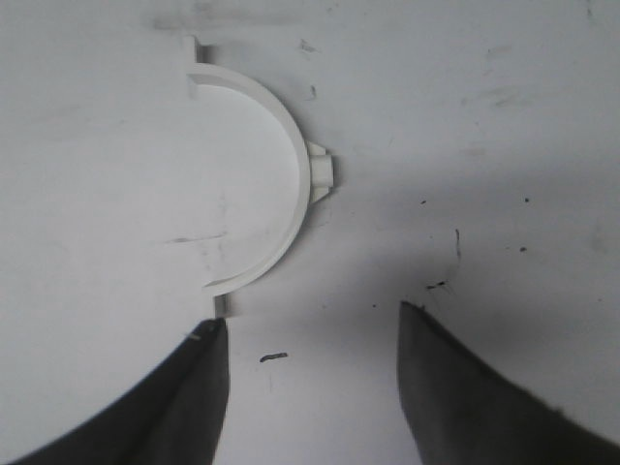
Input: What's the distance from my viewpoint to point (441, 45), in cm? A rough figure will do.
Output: It's roughly 27 cm from the lens.
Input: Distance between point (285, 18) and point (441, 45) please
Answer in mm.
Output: My estimate is 89 mm.
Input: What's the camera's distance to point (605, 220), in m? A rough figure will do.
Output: 0.27 m.
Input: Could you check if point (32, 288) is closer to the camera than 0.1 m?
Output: No
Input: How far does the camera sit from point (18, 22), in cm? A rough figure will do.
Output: Somewhere near 27 cm.
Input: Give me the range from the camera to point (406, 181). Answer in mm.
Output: 269 mm or so.
